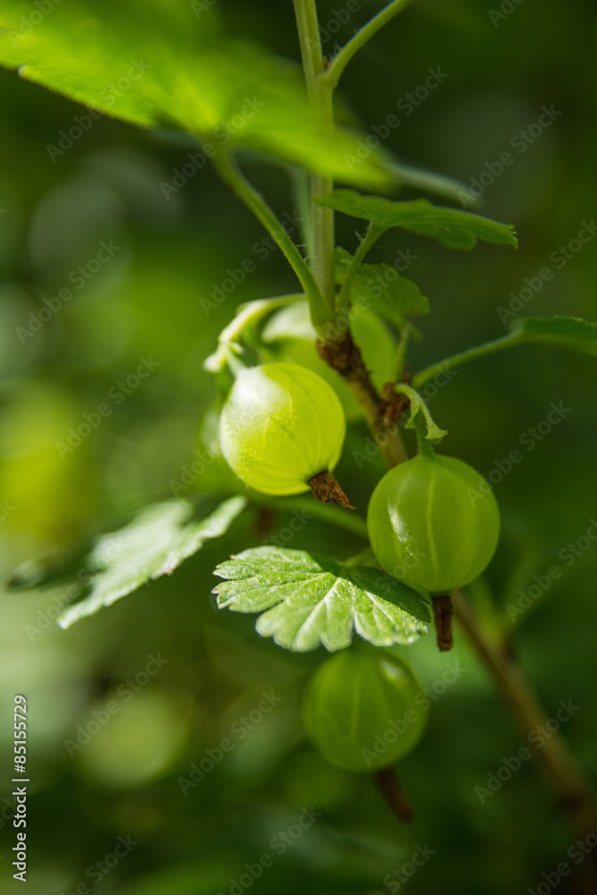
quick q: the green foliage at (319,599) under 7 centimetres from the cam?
nope
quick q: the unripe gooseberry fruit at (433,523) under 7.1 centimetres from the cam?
nope
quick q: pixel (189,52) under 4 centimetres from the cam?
nope
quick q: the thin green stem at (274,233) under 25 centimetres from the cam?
yep
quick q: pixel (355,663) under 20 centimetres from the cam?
yep
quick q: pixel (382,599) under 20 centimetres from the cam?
yep
